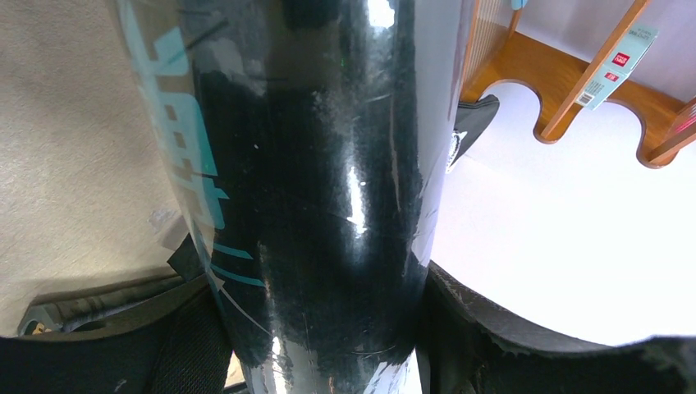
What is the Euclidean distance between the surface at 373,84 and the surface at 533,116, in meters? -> 0.777 meters
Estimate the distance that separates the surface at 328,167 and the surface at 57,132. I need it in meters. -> 0.131 meters
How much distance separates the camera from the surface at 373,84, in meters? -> 0.062 meters
